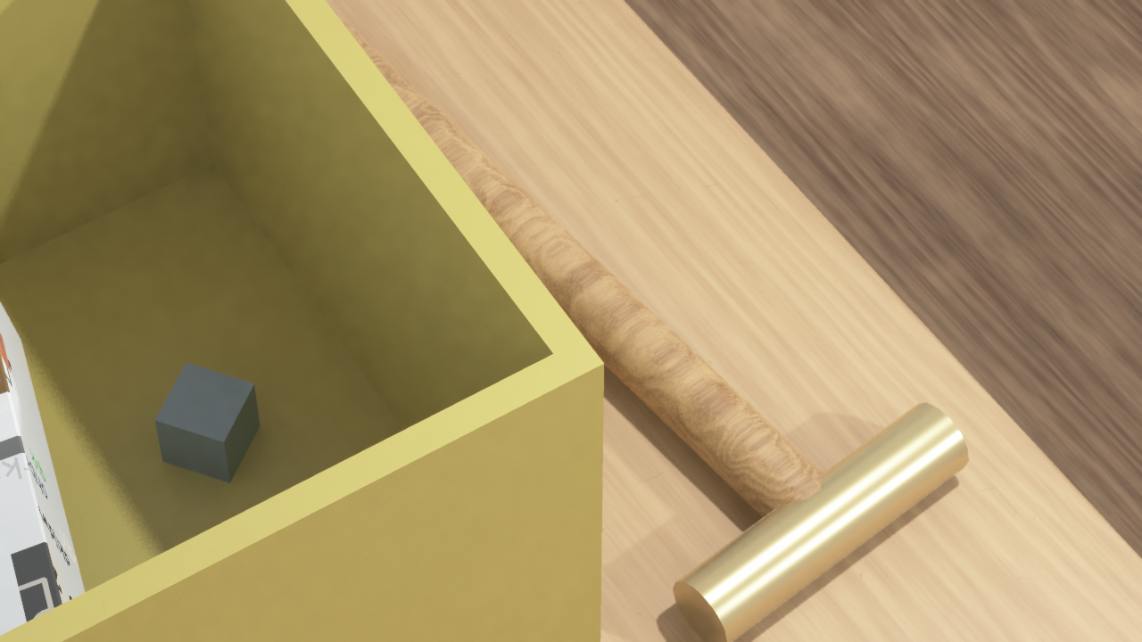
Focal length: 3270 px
Let me know the depth of the cube at (208,423). (Unit: millimeters) Answer in JSON. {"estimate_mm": 1102}
I want the one farther from the camera, pixel (78,539) or pixel (977,100). Answer in JSON. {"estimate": "pixel (977,100)"}
What's the range from the camera to the hammer at (711,414), in millimeters? Answer in JSON. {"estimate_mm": 1109}
How far into the scene is pixel (351,380), counting from the camera, in millimeters? Answer in JSON. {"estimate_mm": 1144}
How far away from the viewer does pixel (1010,399) sit, in millimeters? Answer in JSON. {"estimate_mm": 2063}
Looking at this photo, what's the depth of pixel (378,465), in millimeters? Answer in JSON. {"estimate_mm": 923}
So how far is the cube at (208,423) from the hammer at (711,414), in millimeters? Answer in JSON. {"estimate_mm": 170}
